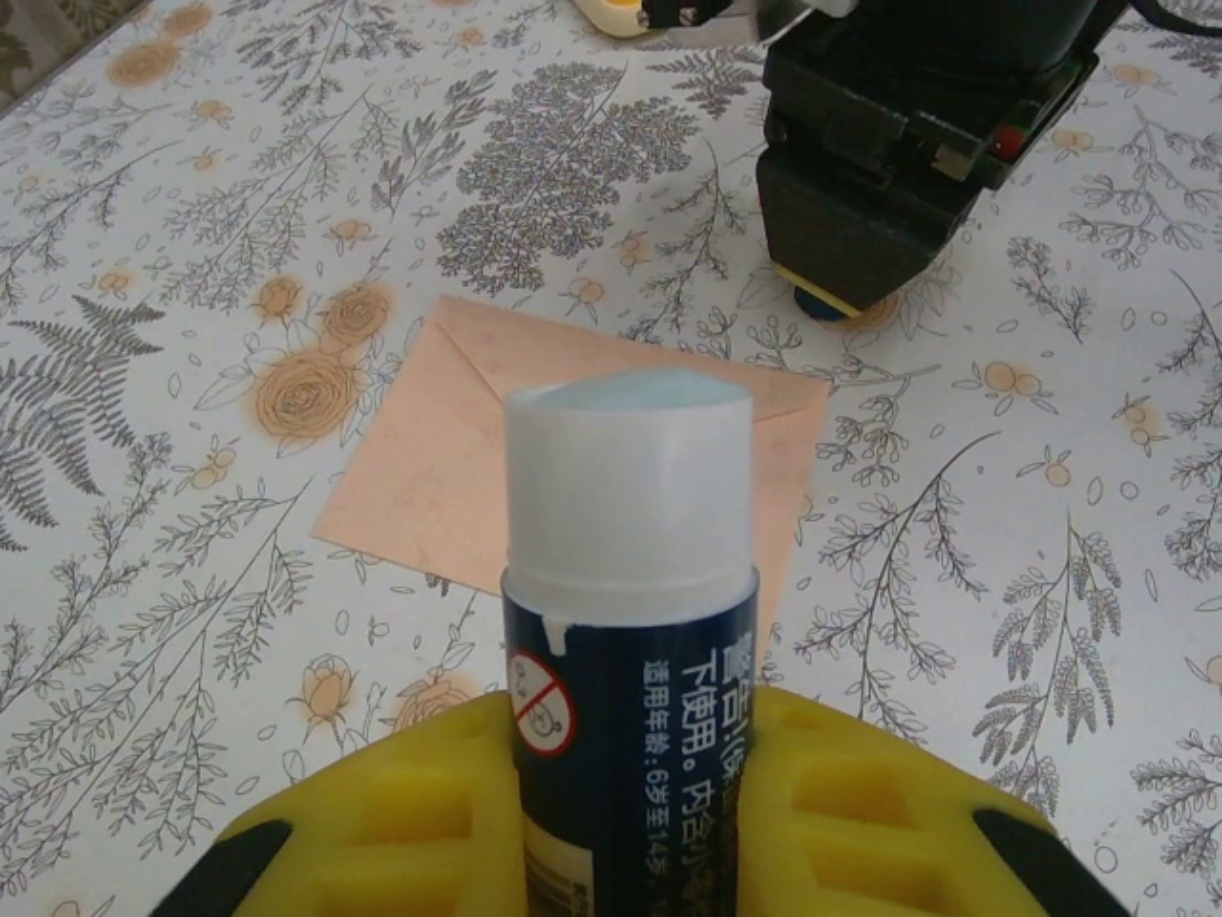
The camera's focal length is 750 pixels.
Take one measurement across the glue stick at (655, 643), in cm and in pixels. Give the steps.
Physical size ≈ 2.3 cm
Opposite edges: (506, 643), (753, 643)
Size in pixels = 753 − 506 = 247 px
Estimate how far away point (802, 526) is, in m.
0.252
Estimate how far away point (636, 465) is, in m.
0.061
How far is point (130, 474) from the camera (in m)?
0.282
